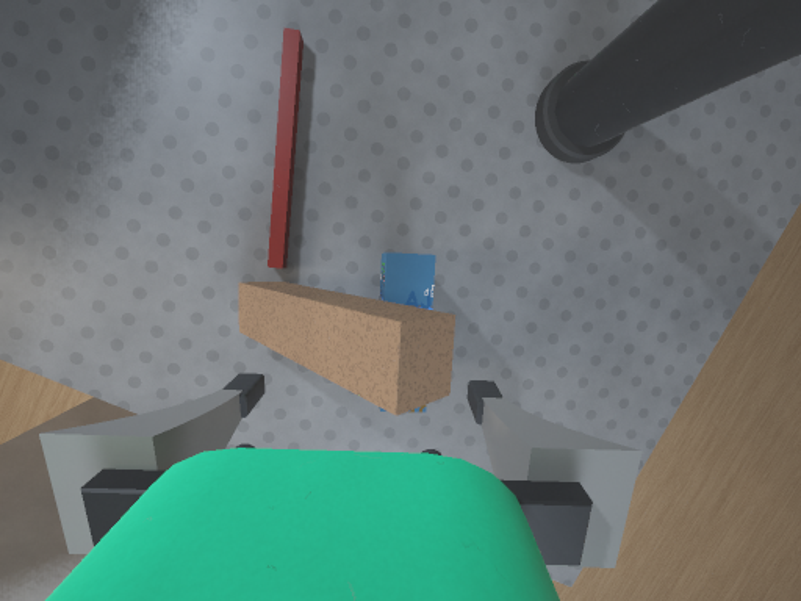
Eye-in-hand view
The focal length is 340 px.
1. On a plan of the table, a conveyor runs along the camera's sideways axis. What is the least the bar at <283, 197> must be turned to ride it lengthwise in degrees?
83
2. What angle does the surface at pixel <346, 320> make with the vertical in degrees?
39
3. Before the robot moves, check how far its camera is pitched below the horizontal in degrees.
81
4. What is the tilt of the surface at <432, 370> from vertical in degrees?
51
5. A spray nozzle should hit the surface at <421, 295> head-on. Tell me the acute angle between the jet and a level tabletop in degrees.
90
